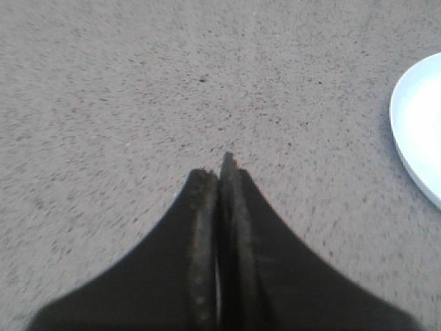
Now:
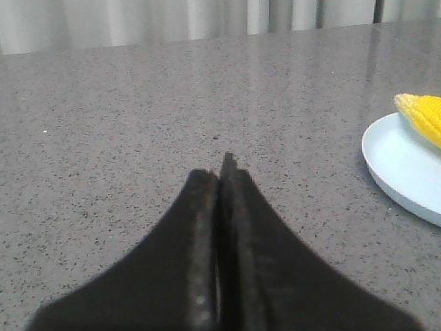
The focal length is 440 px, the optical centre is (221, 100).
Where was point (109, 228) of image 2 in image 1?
[69, 227]
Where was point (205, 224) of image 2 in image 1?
on the gripper
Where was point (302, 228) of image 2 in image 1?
[308, 230]
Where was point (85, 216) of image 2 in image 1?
[40, 206]
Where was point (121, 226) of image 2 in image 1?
[83, 223]
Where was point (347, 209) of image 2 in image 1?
[364, 200]
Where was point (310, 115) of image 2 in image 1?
[323, 43]
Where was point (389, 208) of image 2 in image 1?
[414, 200]
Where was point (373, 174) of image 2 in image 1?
[399, 153]
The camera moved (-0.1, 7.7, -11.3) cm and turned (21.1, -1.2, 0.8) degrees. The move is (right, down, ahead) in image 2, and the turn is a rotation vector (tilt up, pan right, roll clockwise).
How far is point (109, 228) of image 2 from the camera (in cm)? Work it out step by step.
In image 1: (69, 227)
Lens distortion: small
Corrected for the turn = (69, 227) rotated by (-21.1, 1.2, -0.8) degrees = (53, 435)
Shift in y = 435 − 228 = 207 px
Pixels from centre = 435 − 100 = 335 px
Depth = (focal length × move down − pixels from centre × move ahead) / shift = (440 × 7.7 − 335 × (-11.3)) / 207 = (3388 − (-3785.5)) / 207 = 7173.5 / 207 = 34.7 cm
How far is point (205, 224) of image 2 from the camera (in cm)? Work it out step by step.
In image 1: it moves with the camera, so can't triangulate
Estimated depth ≈ 8.8 cm
